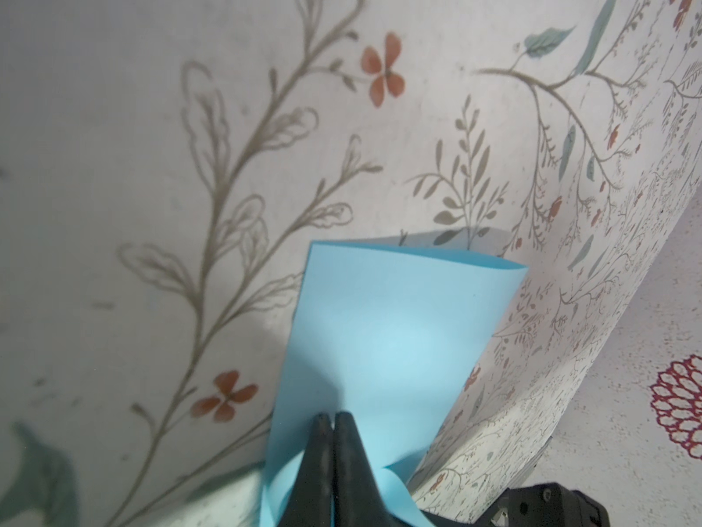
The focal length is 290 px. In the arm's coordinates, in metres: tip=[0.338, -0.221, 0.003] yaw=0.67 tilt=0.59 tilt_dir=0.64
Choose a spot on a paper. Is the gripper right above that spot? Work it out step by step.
Paper: pixel (395, 337)
Spot straight below the gripper: (326, 420)
Gap right in the picture ≈ 0.024 m
Gap up in the picture ≈ 0.024 m
Picture right, in the arm's axes = (cos(yaw), sin(yaw)) = (cos(0.67), sin(0.67)) = (0.784, 0.621)
Picture up, in the arm's axes = (-sin(yaw), cos(yaw)) = (-0.621, 0.784)
Move = gap right · picture right + gap up · picture up = 0.024 · (0.784, 0.621) + 0.024 · (-0.621, 0.784) = (0.004, 0.034) m
Goal = tip + move = (0.338, -0.221) + (0.004, 0.034) = (0.342, -0.187) m
Distance to move = √(0.004² + 0.034²) = 0.034 m
Lined up (within 0.02 m)? 0.034 ≥ 0.02, so no
